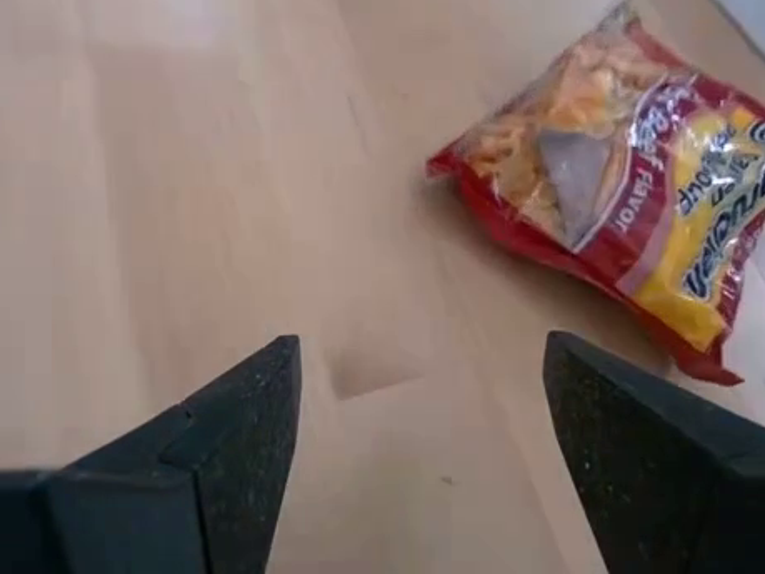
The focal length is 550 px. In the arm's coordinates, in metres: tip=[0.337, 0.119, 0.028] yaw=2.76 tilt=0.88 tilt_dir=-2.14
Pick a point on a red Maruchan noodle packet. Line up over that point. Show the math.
Red Maruchan noodle packet: at (617, 172)
Going straight down, the gripper lands at: (377, 411)
Offset right in the image ≈ 0.075 m
Offset up in the image ≈ 0.078 m
Image right, in the arm's axes = (cos(yaw), sin(yaw)) = (cos(2.76), sin(2.76)) = (-0.928, 0.372)
Image up, in the arm's axes = (-sin(yaw), cos(yaw)) = (-0.372, -0.928)
Move = offset right × image right + offset up × image up = 0.075 × (-0.928, 0.372) + 0.078 × (-0.372, -0.928) = (-0.099, -0.044) m
New position = tip + move = (0.337, 0.119) + (-0.099, -0.044) = (0.238, 0.075) m
Length of the move = √((-0.099)² + (-0.044)²) = 0.108 m
Lined up before moving (within 0.02 m)? 0.108 ≥ 0.02, so no
